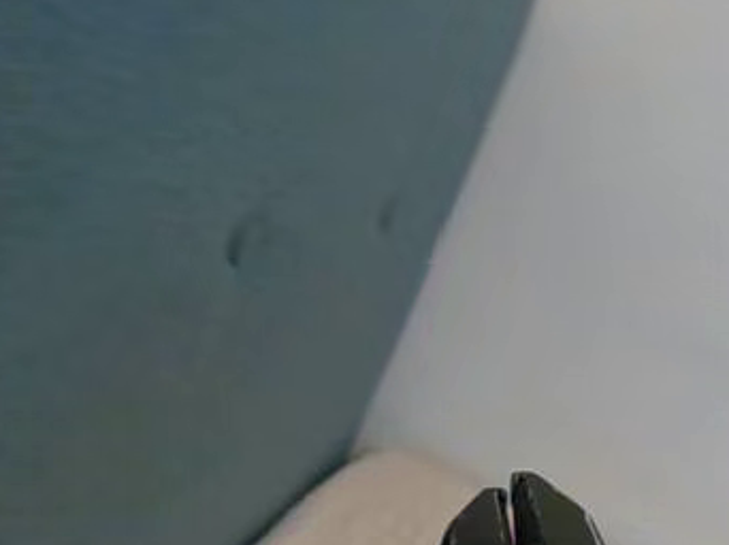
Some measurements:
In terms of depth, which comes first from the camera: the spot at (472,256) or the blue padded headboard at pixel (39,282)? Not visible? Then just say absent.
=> The blue padded headboard at pixel (39,282) is in front.
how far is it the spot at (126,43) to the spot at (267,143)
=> Close to 13.5 centimeters.
